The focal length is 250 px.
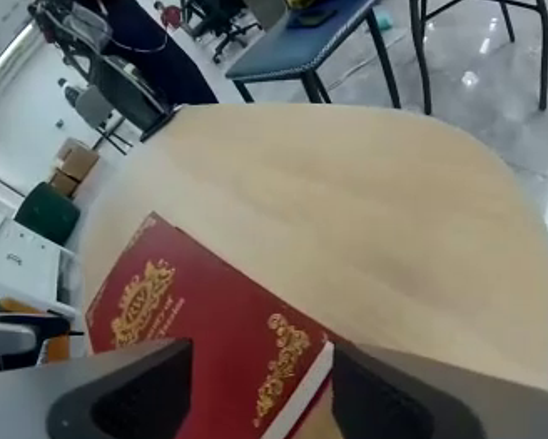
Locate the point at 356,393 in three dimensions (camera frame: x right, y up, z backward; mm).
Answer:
(26, -54, -68)

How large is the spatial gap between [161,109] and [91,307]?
638 millimetres

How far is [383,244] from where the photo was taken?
0.577ft

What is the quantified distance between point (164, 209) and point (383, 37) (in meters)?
1.390

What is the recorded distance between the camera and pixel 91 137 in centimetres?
434.1

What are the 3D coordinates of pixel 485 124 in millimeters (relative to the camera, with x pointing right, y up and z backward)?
(636, 285, -607)

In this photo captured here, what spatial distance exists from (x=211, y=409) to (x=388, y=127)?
0.893ft

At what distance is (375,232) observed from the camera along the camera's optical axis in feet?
0.604

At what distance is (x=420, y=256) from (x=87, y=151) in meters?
5.111

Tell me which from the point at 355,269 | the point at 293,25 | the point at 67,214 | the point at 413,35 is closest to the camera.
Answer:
the point at 355,269

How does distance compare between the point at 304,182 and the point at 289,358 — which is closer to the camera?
the point at 289,358

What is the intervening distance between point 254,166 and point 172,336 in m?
0.218

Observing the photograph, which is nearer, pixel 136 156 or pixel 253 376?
pixel 253 376

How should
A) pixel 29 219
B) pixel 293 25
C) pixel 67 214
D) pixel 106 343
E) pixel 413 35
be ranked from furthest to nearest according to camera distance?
pixel 67 214, pixel 29 219, pixel 293 25, pixel 413 35, pixel 106 343

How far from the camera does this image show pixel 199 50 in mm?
2547

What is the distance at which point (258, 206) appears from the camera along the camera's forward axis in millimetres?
270

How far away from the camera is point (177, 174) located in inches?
16.78

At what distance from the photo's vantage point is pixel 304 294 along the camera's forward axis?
189mm

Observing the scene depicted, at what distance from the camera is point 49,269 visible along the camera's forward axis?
1.595 metres

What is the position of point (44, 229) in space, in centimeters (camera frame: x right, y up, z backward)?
(-258.0, -11.0, -222.2)

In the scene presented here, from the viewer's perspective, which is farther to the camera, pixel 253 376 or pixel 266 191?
pixel 266 191

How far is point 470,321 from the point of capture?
12.0 cm

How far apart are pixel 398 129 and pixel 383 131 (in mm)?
15
